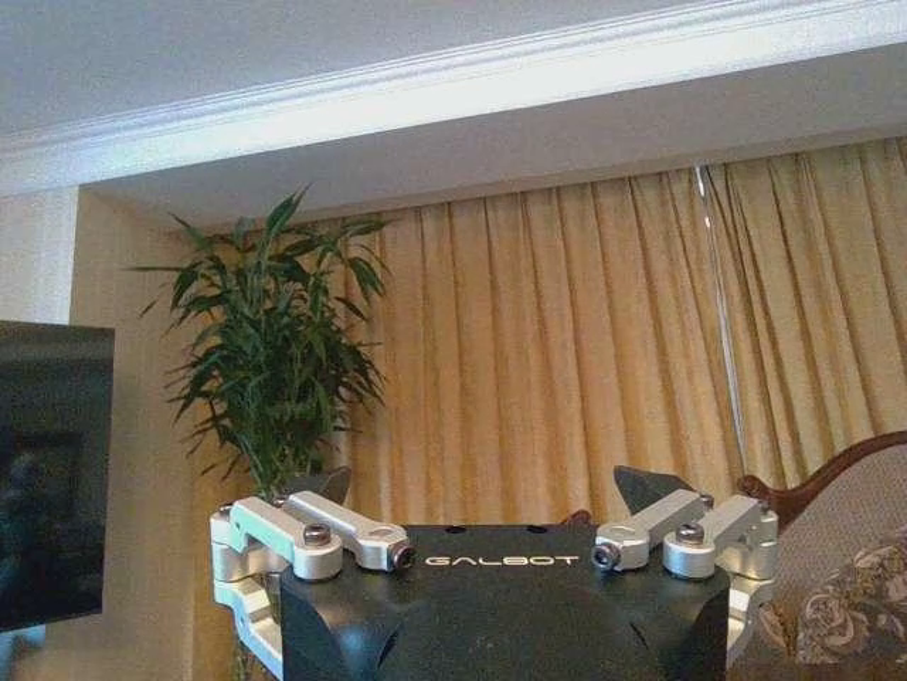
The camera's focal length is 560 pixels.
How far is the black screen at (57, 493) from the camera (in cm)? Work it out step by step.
Physical size ≈ 93.6 cm
Edge pixels: (57, 325), (57, 620)
Size in pixels = 620 − 325 = 295 px
Depth = focal length × physical size / size in pixels = 560 × 93.6 / 295 = 177.7 cm
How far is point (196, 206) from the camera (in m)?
2.44
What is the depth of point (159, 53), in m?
1.86
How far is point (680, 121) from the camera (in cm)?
208.2
